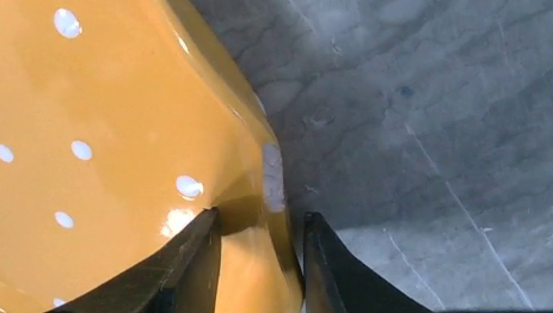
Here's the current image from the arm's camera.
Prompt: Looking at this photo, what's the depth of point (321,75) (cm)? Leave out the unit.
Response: 12.9

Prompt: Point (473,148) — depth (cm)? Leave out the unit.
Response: 12.6

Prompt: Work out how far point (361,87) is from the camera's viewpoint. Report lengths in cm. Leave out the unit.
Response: 12.7

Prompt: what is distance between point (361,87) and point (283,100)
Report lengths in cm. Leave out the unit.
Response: 2.1

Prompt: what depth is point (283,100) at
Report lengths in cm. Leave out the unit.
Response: 13.5

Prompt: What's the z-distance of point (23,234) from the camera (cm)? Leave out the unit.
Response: 18.3

